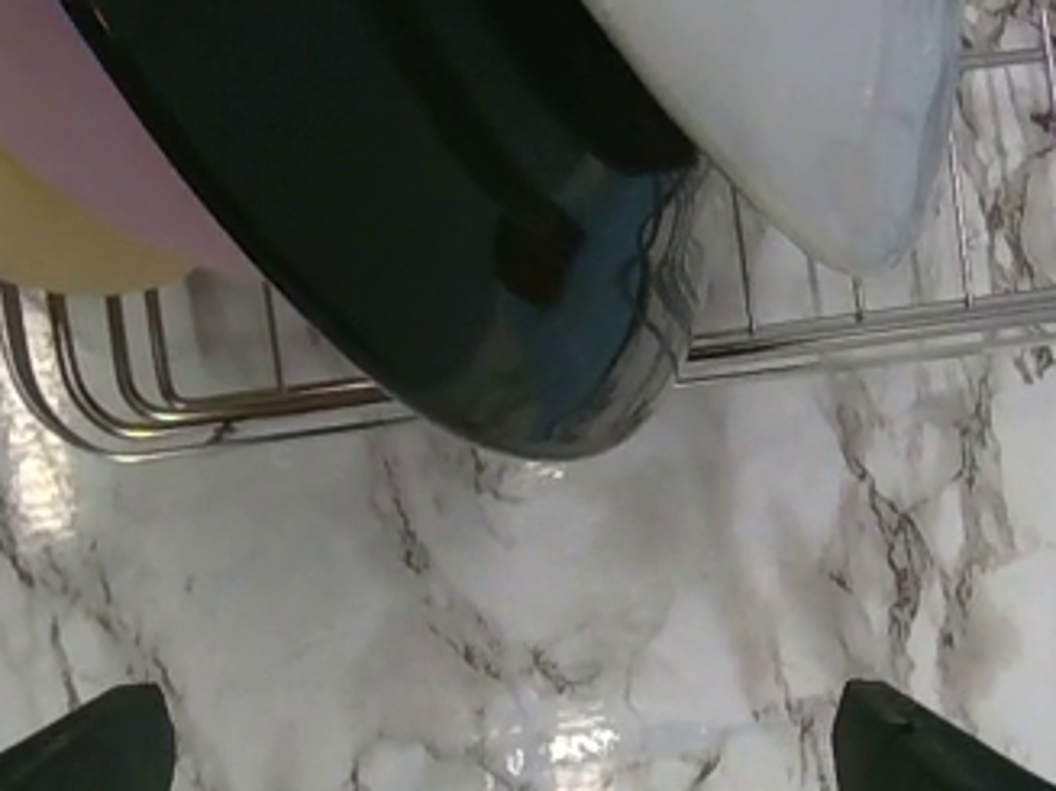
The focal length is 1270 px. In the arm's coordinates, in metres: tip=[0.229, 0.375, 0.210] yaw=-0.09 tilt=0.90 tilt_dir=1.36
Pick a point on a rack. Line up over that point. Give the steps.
Rack: pixel (205, 363)
Going straight down, the gripper lands at: (424, 632)
Gap right in the picture: about -0.057 m
Gap up in the picture: about 0.072 m
Picture right, in the arm's axes = (cos(yaw), sin(yaw)) = (cos(-0.09), sin(-0.09)) = (0.996, -0.090)
Picture up, in the arm's axes = (-sin(yaw), cos(yaw)) = (0.090, 0.996)
Move = gap right * picture right + gap up * picture up = -0.057 * (0.996, -0.090) + 0.072 * (0.090, 0.996) = (-0.050, 0.077) m
New position = tip + move = (0.229, 0.375) + (-0.050, 0.077) = (0.179, 0.452) m
Distance to move = sqrt((-0.050)^2 + 0.077^2) = 0.092 m
Lined up before moving (within 0.02 m)? 0.092 >= 0.02, so no
